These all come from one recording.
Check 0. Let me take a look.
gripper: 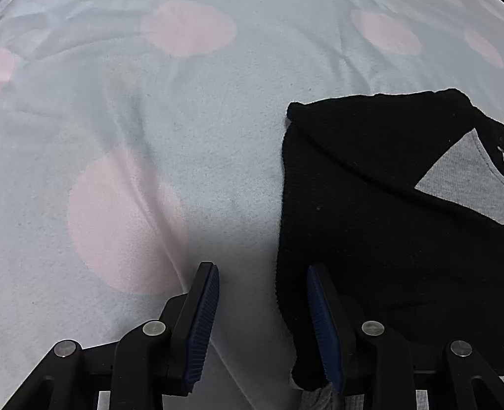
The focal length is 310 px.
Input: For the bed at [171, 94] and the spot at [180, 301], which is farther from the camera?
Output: I think the bed at [171, 94].
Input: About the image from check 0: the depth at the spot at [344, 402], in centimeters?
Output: 10.4 cm.
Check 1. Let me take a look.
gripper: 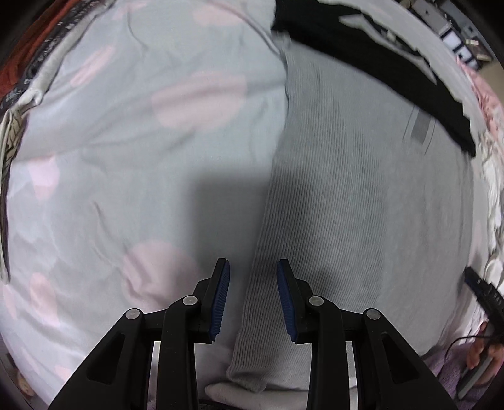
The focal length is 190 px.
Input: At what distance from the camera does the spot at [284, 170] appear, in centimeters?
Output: About 12.8 cm.
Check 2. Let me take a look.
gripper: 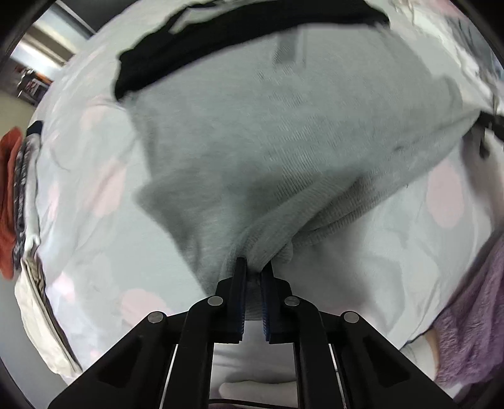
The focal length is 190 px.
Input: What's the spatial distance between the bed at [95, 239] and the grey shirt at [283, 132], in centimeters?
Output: ~22.5 cm
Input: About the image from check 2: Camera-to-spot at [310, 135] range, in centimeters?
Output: It's roughly 13.2 cm from the lens.
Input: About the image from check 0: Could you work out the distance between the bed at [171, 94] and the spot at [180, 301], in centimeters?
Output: Around 11.4 cm, point to point.
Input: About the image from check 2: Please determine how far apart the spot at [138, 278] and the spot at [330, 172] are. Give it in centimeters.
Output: Just about 18.8 cm.
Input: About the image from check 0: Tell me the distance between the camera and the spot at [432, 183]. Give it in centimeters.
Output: 15.1 cm or so.
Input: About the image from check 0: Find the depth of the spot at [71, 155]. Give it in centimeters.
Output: The depth is 13.7 cm.
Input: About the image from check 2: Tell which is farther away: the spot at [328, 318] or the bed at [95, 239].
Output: I'd go with the bed at [95, 239].
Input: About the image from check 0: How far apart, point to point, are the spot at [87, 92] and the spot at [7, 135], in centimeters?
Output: I get 5.8 cm.
